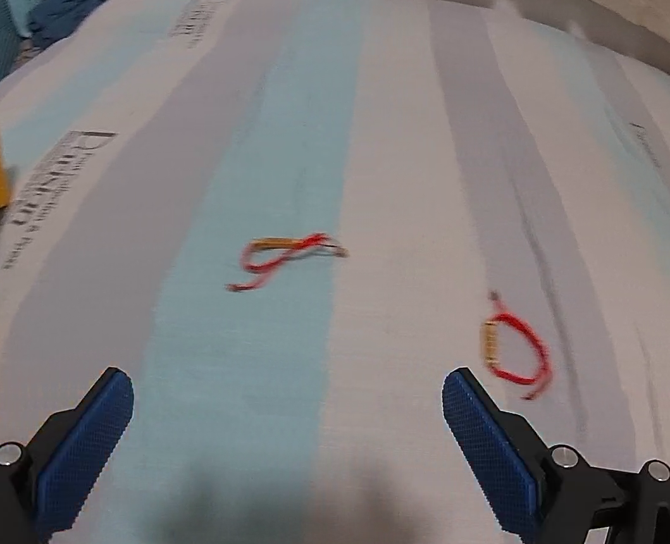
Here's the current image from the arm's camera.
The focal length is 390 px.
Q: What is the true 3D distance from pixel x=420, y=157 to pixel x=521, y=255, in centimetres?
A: approx. 17.4 centimetres
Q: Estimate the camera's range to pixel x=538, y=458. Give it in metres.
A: approx. 0.073 metres
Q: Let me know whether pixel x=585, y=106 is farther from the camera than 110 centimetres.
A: no
